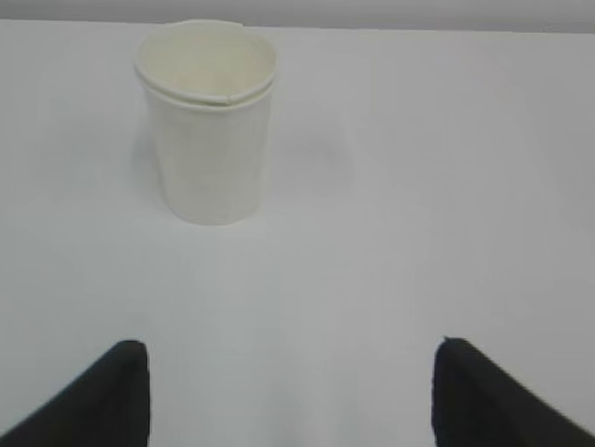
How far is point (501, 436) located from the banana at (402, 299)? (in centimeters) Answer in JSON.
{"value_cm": null}
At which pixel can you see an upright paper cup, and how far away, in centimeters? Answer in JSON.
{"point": [206, 121], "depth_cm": 27}
